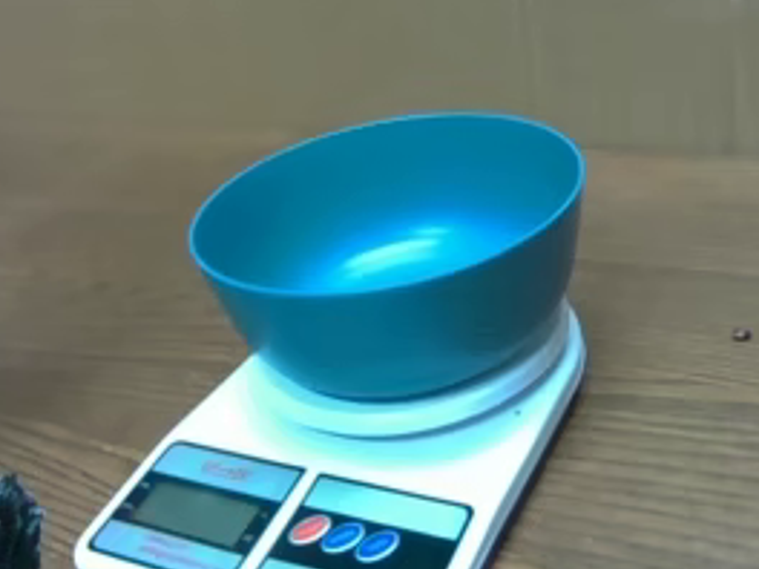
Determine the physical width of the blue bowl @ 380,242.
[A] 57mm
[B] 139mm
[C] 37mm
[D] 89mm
[B] 139mm
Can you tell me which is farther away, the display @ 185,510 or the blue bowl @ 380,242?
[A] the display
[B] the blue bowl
[B] the blue bowl
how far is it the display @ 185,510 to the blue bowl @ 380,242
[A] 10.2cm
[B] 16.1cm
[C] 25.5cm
[B] 16.1cm
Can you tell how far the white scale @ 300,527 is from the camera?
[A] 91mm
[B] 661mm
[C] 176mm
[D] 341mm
[D] 341mm
